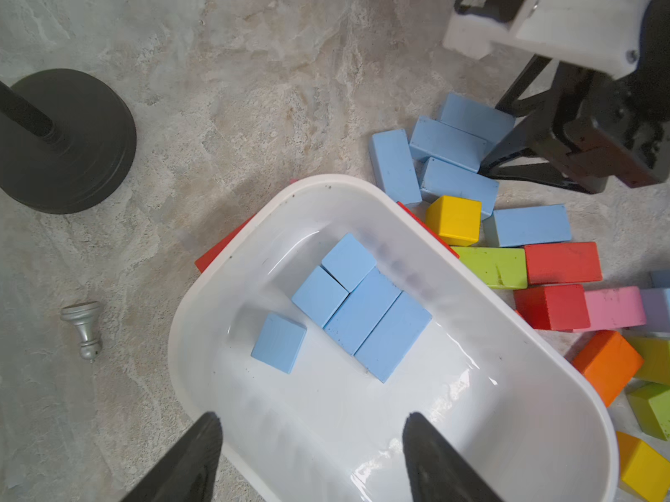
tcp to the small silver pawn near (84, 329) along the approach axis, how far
About 9.8 centimeters.
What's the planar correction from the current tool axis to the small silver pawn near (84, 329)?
Left 16.4 centimeters, down 4.2 centimeters.
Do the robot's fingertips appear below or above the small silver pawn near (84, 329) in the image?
Below.
